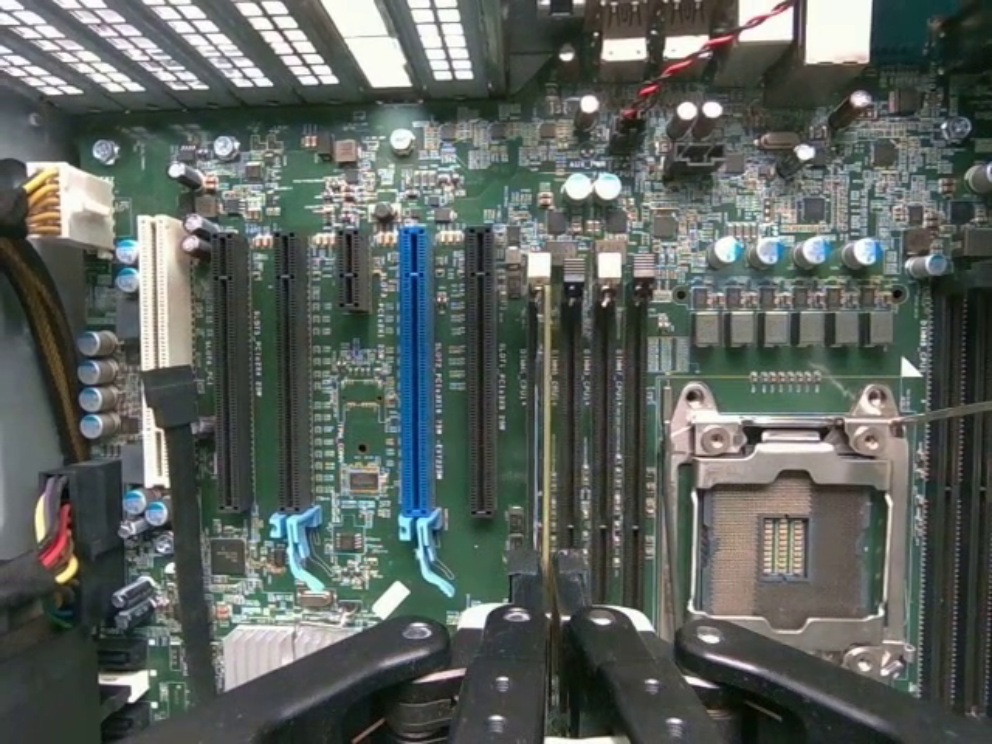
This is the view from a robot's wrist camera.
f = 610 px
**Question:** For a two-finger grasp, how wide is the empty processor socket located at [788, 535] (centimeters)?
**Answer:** approx. 5.0 cm

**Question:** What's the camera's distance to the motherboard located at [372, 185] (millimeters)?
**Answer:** approx. 197 mm

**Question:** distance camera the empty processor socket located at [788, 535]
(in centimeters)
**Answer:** approx. 19.0 cm

